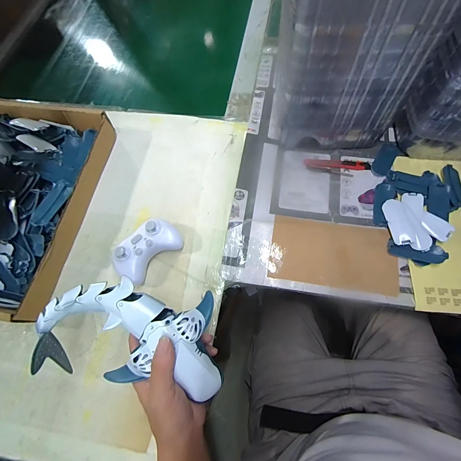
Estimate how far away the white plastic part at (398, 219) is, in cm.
45.3
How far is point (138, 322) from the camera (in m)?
0.277
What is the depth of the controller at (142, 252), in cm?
42.8
